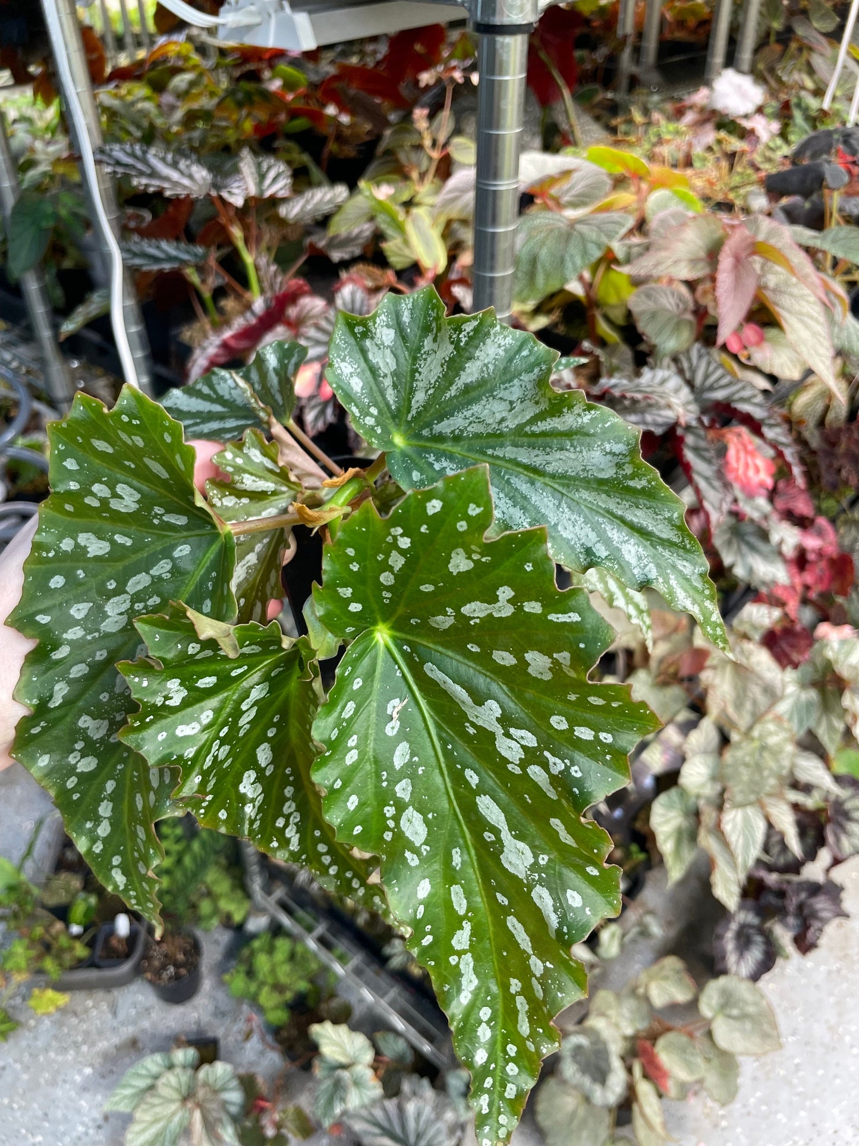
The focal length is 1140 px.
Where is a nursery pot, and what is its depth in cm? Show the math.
Location: (174, 966)
Endpoints: (172, 1002), (175, 932)
Size in pixels = √((175 - 172)² + (1002 - 932)²) = 70 px
Real size ≈ 5.9 cm
Depth = focal length × real size / size in pixels = 1140 × 5.9 / 70 = 96.1 cm
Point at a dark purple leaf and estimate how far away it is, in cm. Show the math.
Location: (743, 943)
Endpoints: (743, 977), (745, 900)
Size in pixels = √((745 - 743)² + (977 - 900)²) = 77 px
Real size ≈ 6.3 cm
Depth = focal length × real size / size in pixels = 1140 × 6.3 / 77 = 93.3 cm
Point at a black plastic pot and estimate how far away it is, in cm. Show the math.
Location: (107, 964)
Endpoints: (59, 990), (145, 936)
Size in pixels = √((145 - 59)² + (990 - 936)²) = 102 px
Real size ≈ 8.6 cm
Depth = focal length × real size / size in pixels = 1140 × 8.6 / 102 = 96.1 cm
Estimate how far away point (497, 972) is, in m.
0.52
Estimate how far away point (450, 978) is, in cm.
52.3
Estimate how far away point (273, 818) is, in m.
0.58
